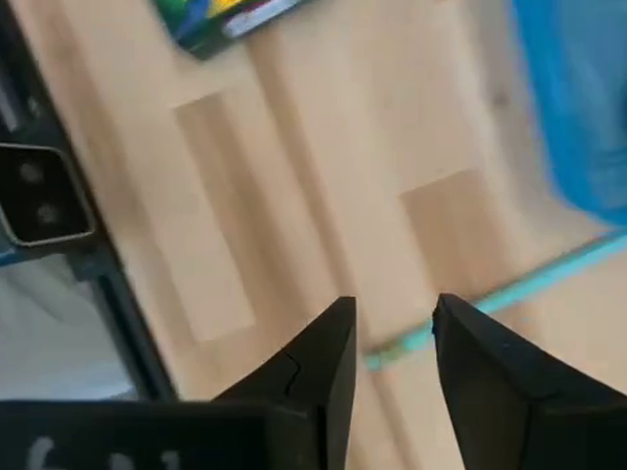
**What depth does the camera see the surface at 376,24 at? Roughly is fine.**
Around 19 cm.

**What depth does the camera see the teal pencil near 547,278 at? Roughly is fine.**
Around 19 cm.

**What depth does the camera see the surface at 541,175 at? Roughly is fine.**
Around 19 cm.

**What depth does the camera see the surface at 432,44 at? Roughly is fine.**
Around 19 cm.

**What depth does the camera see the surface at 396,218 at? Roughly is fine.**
Around 20 cm.

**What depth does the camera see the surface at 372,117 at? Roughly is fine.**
Around 20 cm.

